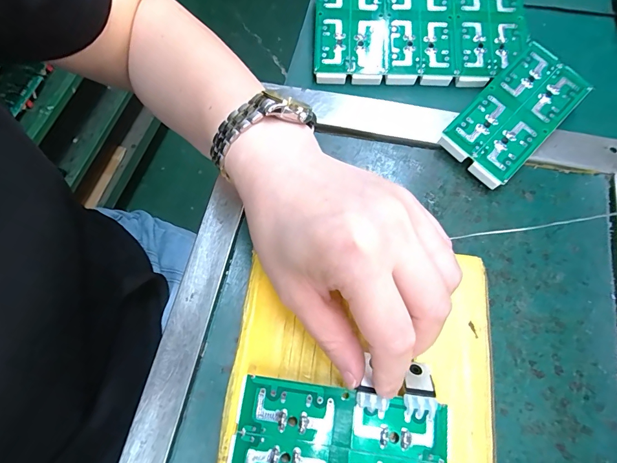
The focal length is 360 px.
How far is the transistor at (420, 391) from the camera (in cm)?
18.6
